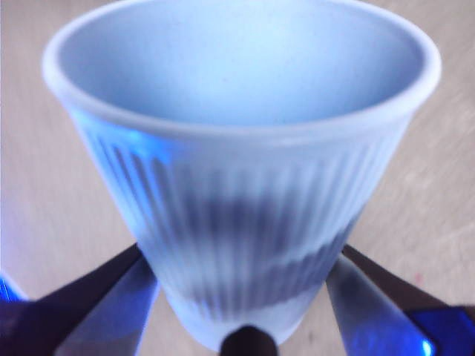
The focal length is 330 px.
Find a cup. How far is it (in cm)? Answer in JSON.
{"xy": [269, 156], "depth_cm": 4.8}
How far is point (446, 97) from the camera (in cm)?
37.4
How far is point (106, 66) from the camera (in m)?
0.082
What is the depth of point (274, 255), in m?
0.068
